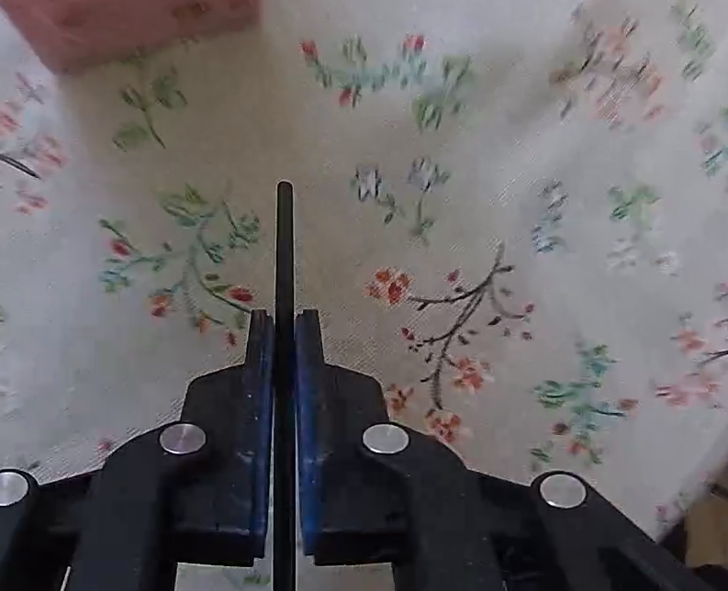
How far is the floral cloth at column 519, row 105 from me, looking through this camera?
173 millimeters.

Next: pixel column 176, row 122 or pixel column 297, row 364, which is closer to the camera?
Pixel column 297, row 364.

Estimate the distance from the camera to pixel column 16, row 241.
140 millimeters.

